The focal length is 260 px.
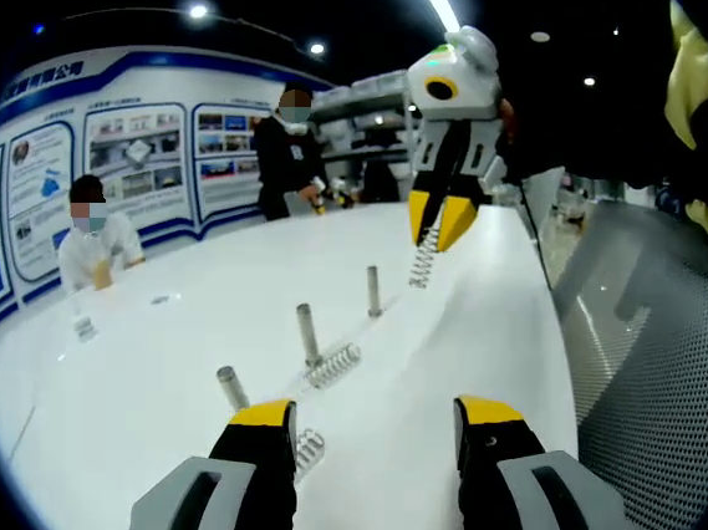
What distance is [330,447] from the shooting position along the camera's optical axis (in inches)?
5.52

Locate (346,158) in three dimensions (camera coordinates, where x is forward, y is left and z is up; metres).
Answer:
(2.590, 0.088, 1.106)

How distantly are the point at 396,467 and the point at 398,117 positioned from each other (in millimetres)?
3502

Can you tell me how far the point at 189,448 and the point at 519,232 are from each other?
895 millimetres

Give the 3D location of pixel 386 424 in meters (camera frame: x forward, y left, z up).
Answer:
(0.155, -0.021, -0.109)

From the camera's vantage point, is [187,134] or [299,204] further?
[187,134]

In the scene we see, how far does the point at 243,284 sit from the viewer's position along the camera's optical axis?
0.447m

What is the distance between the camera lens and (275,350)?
25.1cm

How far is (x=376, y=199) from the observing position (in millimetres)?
2313

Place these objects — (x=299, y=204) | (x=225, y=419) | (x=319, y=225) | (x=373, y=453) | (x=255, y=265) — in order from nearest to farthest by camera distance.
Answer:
(x=373, y=453) → (x=225, y=419) → (x=255, y=265) → (x=319, y=225) → (x=299, y=204)

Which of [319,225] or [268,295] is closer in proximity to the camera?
[268,295]

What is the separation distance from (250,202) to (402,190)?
1.444m

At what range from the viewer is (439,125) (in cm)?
21.9

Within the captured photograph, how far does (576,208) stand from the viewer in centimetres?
314.9

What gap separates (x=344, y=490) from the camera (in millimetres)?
108

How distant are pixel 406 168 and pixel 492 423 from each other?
232.2 centimetres

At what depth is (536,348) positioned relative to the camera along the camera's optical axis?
0.203 m

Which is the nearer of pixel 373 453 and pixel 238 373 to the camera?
pixel 373 453

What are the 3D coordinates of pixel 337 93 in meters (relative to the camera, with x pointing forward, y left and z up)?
(2.313, 0.192, 1.768)

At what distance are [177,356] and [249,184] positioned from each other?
7.993 feet

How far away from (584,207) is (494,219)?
3995 millimetres

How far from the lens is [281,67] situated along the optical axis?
7.597 feet

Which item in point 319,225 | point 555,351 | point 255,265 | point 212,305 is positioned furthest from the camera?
point 319,225
